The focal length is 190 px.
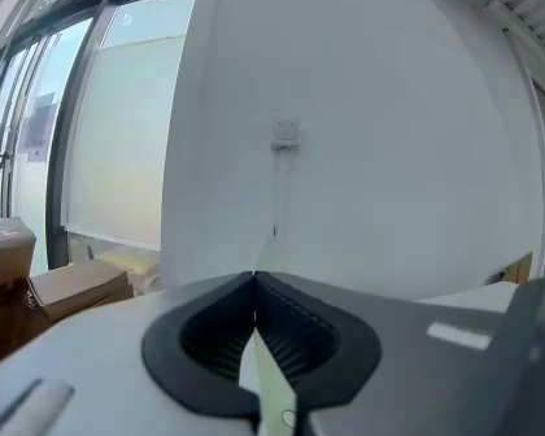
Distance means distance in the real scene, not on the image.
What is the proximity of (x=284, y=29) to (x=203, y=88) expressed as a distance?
395mm

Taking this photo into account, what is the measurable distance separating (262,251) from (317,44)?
755mm

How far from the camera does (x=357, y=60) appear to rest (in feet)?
1.799

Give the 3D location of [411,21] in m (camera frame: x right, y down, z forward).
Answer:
(0.696, -0.868, 0.528)

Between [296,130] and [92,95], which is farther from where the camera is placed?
[92,95]

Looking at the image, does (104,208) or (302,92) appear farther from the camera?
(104,208)

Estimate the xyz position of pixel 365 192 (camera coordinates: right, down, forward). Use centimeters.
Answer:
(30.1, -7.4, 60.5)

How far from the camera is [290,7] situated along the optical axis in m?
0.505

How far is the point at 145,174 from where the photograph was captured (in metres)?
0.877

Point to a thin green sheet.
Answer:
(273,396)

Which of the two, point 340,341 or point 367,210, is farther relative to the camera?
point 367,210

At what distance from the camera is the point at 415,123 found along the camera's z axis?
58.6 cm

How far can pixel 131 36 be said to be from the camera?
30.06 inches

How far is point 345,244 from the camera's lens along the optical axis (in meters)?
0.619

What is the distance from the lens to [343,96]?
0.565 metres

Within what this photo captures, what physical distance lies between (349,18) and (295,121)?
563 millimetres

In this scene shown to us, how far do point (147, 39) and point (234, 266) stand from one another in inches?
56.92

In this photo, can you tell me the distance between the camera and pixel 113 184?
87.9cm
